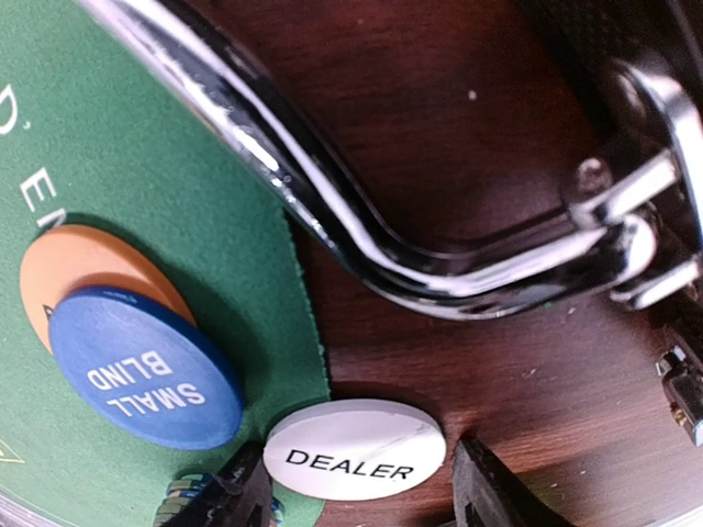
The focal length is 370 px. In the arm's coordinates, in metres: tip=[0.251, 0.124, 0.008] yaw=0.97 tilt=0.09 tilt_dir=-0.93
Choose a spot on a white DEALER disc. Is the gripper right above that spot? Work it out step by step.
White DEALER disc: pixel (354, 450)
Going straight down, the gripper lands at: (362, 460)
Offset right in the image ≈ -0.001 m
Offset up in the image ≈ 0.012 m
Image right, in the arm's axes = (cos(yaw), sin(yaw)) = (cos(0.97), sin(0.97)) = (0.565, 0.825)
Image up, in the arm's axes = (-sin(yaw), cos(yaw)) = (-0.825, 0.565)
Move = offset right * image right + offset up * image up = -0.001 * (0.565, 0.825) + 0.012 * (-0.825, 0.565) = (-0.010, 0.006) m
Goal = tip + move = (0.251, 0.124) + (-0.010, 0.006) = (0.241, 0.130) m
Distance to move = sqrt((-0.010)^2 + 0.006^2) = 0.012 m
Lined up (within 0.02 m)? 0.012 < 0.02, so yes
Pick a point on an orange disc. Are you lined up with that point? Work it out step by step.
Orange disc: pixel (82, 269)
Going straight down, the gripper lands at: (362, 460)
Offset right in the image ≈ -0.052 m
Offset up in the image ≈ 0.064 m
Image right, in the arm's axes = (cos(yaw), sin(yaw)) = (cos(0.97), sin(0.97)) = (0.565, 0.825)
Image up, in the arm's axes = (-sin(yaw), cos(yaw)) = (-0.825, 0.565)
Move = offset right * image right + offset up * image up = -0.052 * (0.565, 0.825) + 0.064 * (-0.825, 0.565) = (-0.082, -0.007) m
Goal = tip + move = (0.251, 0.124) + (-0.082, -0.007) = (0.169, 0.117) m
Distance to move = sqrt((-0.082)^2 + (-0.007)^2) = 0.082 m
Lined up (within 0.02 m)? 0.082 >= 0.02, so no
